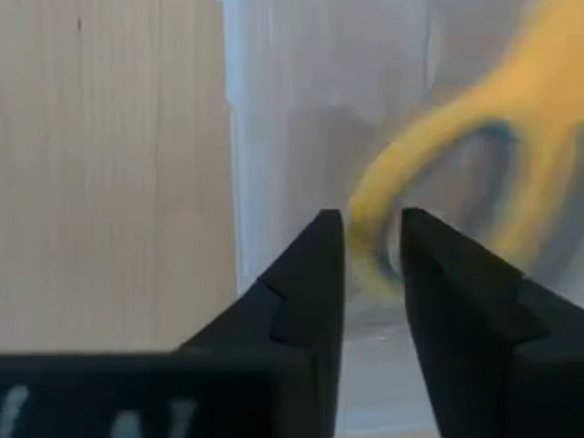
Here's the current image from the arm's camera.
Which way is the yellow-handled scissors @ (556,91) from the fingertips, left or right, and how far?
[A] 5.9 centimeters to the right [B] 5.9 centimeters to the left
A
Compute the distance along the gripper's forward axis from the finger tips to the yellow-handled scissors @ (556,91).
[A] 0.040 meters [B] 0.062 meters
B
